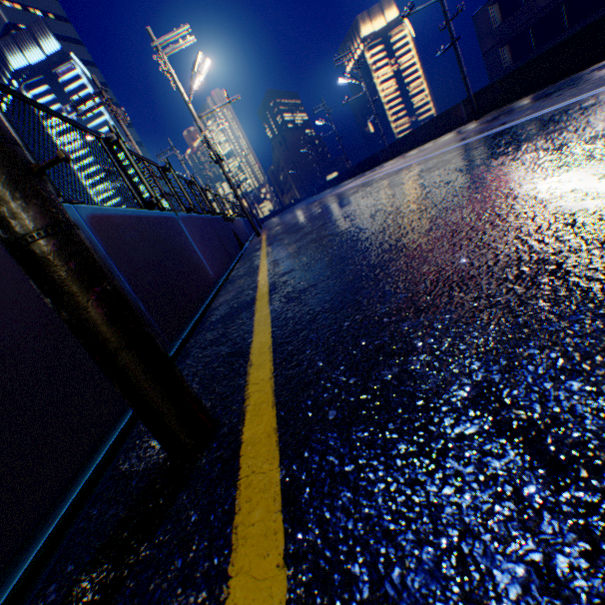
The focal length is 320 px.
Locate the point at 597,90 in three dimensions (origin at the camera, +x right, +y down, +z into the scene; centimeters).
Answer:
(462, -332, 501)

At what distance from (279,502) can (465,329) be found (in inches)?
30.9

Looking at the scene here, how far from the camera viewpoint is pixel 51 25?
3092 inches

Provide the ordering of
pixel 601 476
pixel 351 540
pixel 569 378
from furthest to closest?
pixel 569 378, pixel 351 540, pixel 601 476

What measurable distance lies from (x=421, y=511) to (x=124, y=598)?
74 centimetres

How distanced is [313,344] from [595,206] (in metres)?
1.43

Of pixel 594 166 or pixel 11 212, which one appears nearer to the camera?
pixel 11 212

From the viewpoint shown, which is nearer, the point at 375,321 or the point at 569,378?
the point at 569,378

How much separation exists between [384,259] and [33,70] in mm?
99962

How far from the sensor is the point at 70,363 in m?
1.62

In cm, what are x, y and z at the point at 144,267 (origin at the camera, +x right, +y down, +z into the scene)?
(-149, -33, 302)

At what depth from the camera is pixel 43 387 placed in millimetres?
1415

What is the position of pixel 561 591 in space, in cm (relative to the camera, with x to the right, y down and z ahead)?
(36, 40, 44)

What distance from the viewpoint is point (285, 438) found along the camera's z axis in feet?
3.32

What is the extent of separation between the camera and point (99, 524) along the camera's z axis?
1.07 meters

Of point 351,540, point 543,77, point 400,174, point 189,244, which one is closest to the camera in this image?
point 351,540

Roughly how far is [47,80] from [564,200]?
99.0m

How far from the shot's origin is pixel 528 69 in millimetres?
13787

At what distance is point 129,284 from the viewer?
8.50 ft

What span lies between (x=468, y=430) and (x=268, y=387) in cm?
83

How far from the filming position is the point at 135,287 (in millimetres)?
2659

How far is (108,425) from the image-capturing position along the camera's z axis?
165 cm
